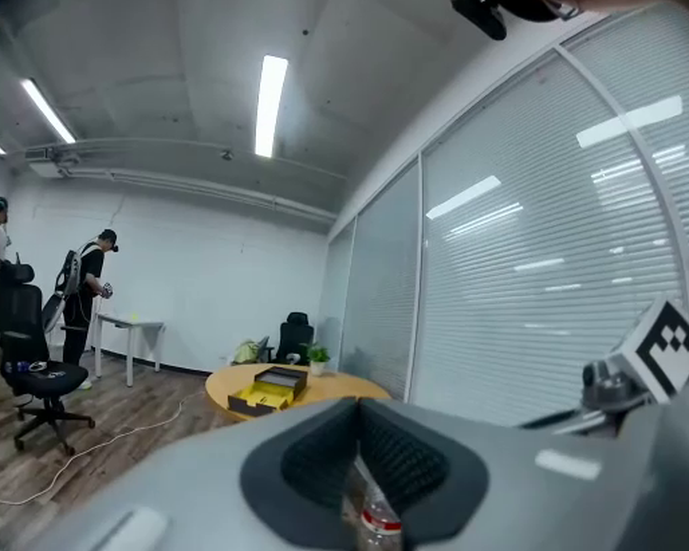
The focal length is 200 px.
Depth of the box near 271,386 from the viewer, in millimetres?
Around 832 mm.
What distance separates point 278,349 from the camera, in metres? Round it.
It's about 3.01 m away.
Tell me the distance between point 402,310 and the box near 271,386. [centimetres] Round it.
I get 87 cm.
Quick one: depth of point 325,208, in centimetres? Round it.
Depth: 367 cm.
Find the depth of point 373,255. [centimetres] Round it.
The camera is 180 cm from point 373,255.
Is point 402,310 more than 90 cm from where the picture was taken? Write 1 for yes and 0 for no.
1
